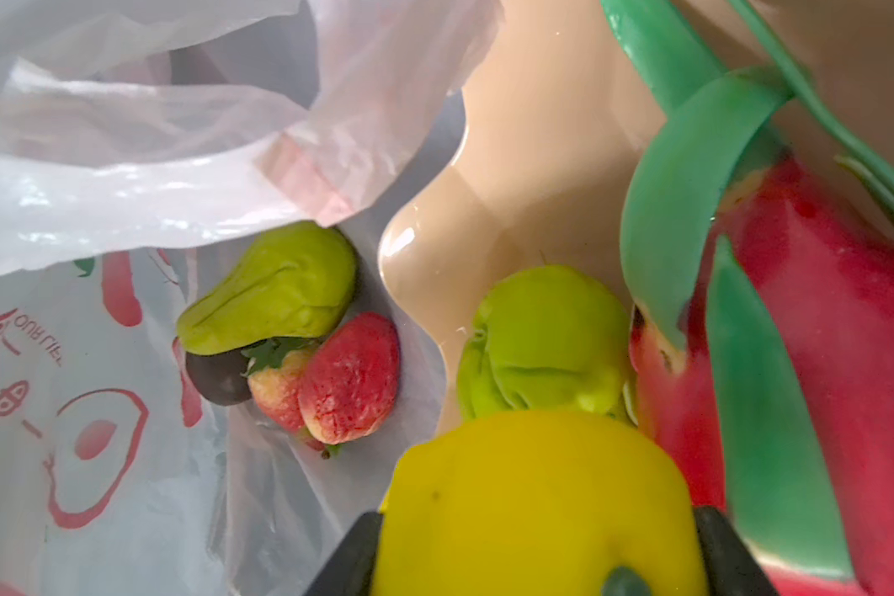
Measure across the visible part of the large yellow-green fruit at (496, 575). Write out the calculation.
Physical span ≈ 4.7 cm
Edges: (374, 575), (705, 575)
Span in pixels = 705 − 374 = 331 px
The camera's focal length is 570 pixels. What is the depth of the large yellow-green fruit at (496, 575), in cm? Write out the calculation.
Depth = focal length × physical span ÷ span in pixels = 570 × 4.7 ÷ 331 = 8.1 cm
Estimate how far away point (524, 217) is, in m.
0.216
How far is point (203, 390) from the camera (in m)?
0.358
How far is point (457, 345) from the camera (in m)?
0.236
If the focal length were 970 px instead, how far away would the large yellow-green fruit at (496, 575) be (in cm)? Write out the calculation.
Depth = focal length × physical span ÷ span in pixels = 970 × 4.7 ÷ 331 = 13.8 cm
